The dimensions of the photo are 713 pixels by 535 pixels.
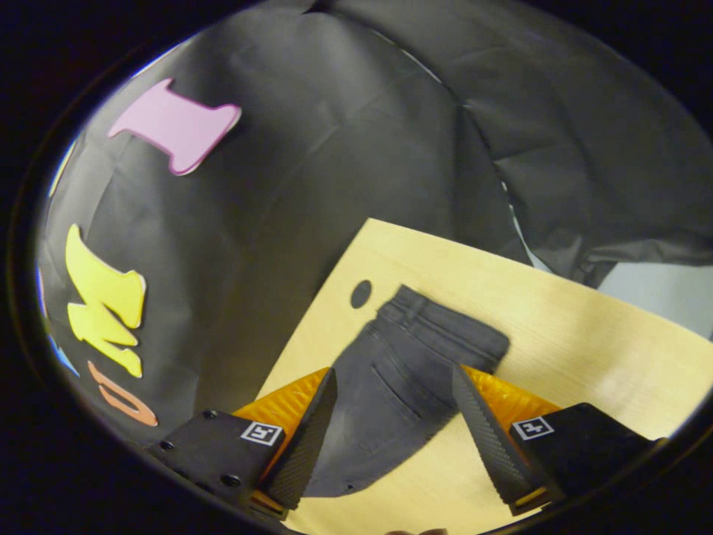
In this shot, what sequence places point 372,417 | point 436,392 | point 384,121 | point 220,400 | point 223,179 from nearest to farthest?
point 436,392 < point 372,417 < point 223,179 < point 384,121 < point 220,400

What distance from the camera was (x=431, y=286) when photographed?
0.279m

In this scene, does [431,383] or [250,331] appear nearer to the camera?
[431,383]

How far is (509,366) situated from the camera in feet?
0.501

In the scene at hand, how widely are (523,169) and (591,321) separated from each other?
1.907 feet

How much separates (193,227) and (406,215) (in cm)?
43.4

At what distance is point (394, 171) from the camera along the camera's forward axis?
46.0 centimetres

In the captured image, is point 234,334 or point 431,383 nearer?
point 431,383

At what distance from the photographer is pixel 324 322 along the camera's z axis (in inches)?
17.05

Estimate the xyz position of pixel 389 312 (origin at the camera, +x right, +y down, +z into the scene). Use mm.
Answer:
(36, 57, 259)

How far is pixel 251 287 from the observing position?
0.434 metres

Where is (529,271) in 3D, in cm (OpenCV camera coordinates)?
(16.2, 0.3, 18.2)

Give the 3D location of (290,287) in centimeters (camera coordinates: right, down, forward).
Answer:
(-13.7, 4.5, 48.2)

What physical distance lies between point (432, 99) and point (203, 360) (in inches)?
32.45

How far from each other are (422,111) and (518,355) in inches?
20.68

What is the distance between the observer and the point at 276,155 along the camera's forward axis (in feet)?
1.246

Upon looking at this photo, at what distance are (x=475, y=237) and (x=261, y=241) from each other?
1.898ft

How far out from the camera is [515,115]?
14.04 inches

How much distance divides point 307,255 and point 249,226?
137 mm

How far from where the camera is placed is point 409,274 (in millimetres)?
321

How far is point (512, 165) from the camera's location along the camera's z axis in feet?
1.615

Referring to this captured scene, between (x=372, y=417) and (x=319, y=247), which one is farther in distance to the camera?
(x=319, y=247)

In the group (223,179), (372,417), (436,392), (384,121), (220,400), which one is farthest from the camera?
(220,400)
